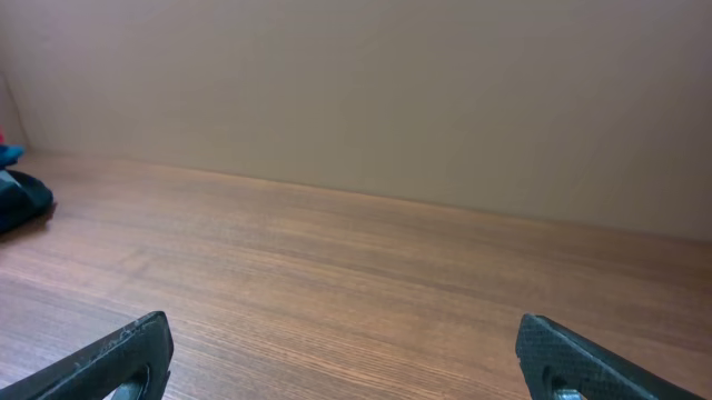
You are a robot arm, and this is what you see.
Order the spot at pixel 279,40 and the spot at pixel 357,381 by distance to the camera: which is closest?
the spot at pixel 357,381
closest to cam between the spot at pixel 565,153 and the spot at pixel 59,139?
the spot at pixel 565,153
Say the depth of the spot at pixel 547,78.
49.4 centimetres
Distance of the spot at pixel 302,45 from the lens?
58.1 centimetres
Distance from the spot at pixel 302,45 to the spot at pixel 357,381?
49.7 centimetres
